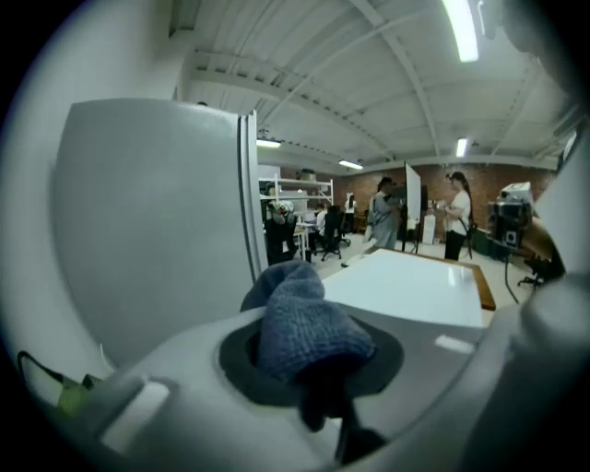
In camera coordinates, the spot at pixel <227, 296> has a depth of 36.1cm.
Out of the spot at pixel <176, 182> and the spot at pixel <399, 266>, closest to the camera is the spot at pixel <176, 182>.
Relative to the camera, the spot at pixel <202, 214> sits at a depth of 29.8cm.
